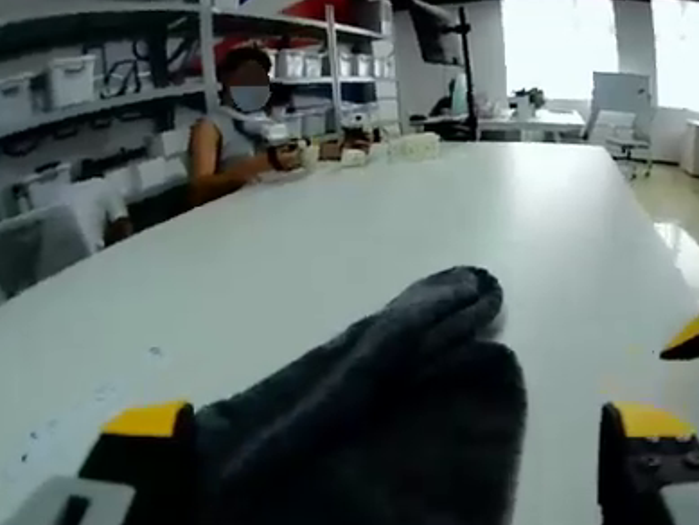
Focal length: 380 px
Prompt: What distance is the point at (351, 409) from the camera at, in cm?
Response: 27.3 cm

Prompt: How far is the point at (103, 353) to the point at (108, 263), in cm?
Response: 39.7 cm

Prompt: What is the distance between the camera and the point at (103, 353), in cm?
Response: 41.2 cm

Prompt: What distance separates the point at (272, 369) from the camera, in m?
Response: 0.362 m

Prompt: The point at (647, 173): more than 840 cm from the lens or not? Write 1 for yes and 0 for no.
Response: 0

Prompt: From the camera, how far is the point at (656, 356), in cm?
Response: 26.2 cm

